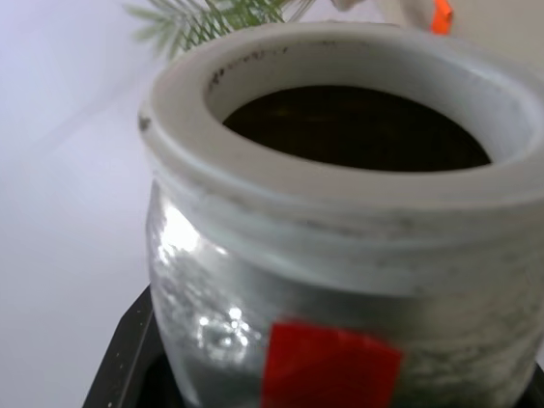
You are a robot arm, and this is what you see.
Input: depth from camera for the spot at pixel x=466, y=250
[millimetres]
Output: 78 mm
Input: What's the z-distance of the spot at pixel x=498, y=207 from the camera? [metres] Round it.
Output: 0.07 m
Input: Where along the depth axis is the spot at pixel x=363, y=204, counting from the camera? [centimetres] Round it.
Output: 8 cm
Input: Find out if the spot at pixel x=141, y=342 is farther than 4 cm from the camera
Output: yes
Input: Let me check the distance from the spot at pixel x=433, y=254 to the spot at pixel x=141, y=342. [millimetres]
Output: 58 mm
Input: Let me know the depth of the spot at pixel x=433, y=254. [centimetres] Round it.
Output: 8 cm
